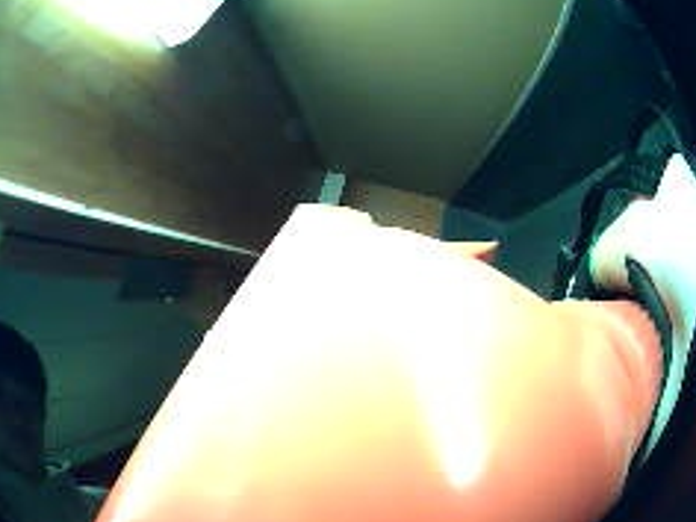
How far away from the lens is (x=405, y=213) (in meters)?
0.648

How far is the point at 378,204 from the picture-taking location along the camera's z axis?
66.1 cm

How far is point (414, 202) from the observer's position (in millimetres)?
650

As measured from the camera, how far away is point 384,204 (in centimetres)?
65.9
